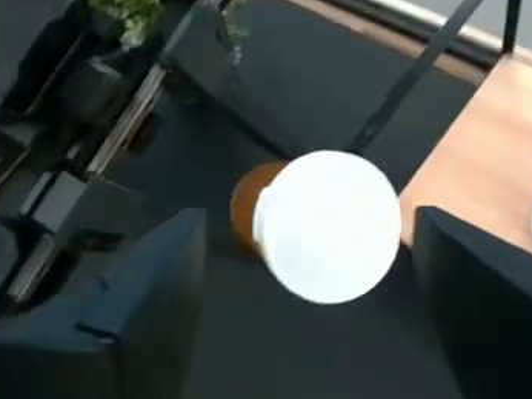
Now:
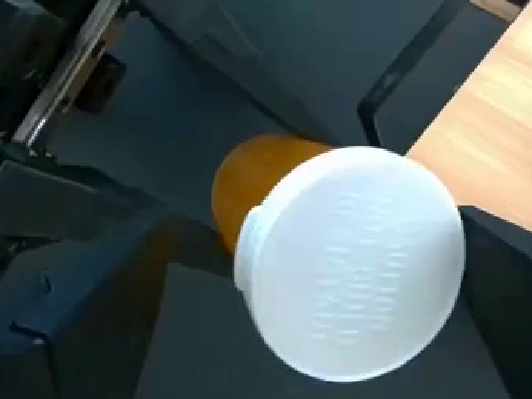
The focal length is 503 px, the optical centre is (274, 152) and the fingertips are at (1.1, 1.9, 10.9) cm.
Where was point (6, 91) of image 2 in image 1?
[88, 133]
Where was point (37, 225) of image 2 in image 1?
[110, 224]
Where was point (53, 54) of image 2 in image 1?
[119, 108]
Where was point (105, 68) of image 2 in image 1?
[149, 121]
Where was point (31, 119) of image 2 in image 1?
[101, 154]
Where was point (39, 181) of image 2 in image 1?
[114, 192]
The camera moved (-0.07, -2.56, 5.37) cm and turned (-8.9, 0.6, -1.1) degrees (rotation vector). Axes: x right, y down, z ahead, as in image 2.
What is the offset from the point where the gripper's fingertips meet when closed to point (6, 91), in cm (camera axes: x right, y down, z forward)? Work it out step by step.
Match in image 1: (88, 133)
Lens distortion: small
Without the rotation = (88, 133) rotated by (8.9, -0.6, 1.1) degrees = (80, 50)
Disparity in x = 80 - 6 = 74 px
Pixels from centre = 80 - 274 = -194 px
Depth = (focal length * move right - pixels from centre * move ahead) / disparity = (503 * (-0.07) - (-194) * 5.37) / 74 = (-35.21 - (-1041.78)) / 74 = 1006.57 / 74 = 13.6 cm
Right of the camera = (x - centre x) * depth / focal length = (6 - 274) * 13.6 / 503 = -7.2 cm
Down from the camera = (y - centre y) * depth / focal length = (91 - 152) * 13.6 / 503 = -1.6 cm
Offset = (right, down, depth) - fingertips = (-7.2, -1.6, 13.6) - (1.1, 1.9, 10.9) = (-8.3, -3.5, 2.7) cm
Between the fingers? no
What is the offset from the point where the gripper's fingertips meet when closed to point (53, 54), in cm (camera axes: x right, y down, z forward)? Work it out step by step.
Match in image 1: (119, 108)
Lens distortion: small
Without the rotation = (119, 108) rotated by (8.9, -0.6, 1.1) degrees = (111, 24)
Disparity in x = 111 - 53 = 58 px
Pixels from centre = 111 - 274 = -163 px
Depth = (focal length * move right - pixels from centre * move ahead) / disparity = (503 * (-0.07) - (-163) * 5.37) / 58 = (-35.21 - (-875.31)) / 58 = 840.1 / 58 = 14.5 cm
Right of the camera = (x - centre x) * depth / focal length = (53 - 274) * 14.5 / 503 = -6.4 cm
Down from the camera = (y - centre y) * depth / focal length = (54 - 152) * 14.5 / 503 = -2.8 cm
Offset = (right, down, depth) - fingertips = (-6.4, -2.8, 14.5) - (1.1, 1.9, 10.9) = (-7.5, -4.7, 3.6) cm
Between the fingers? no
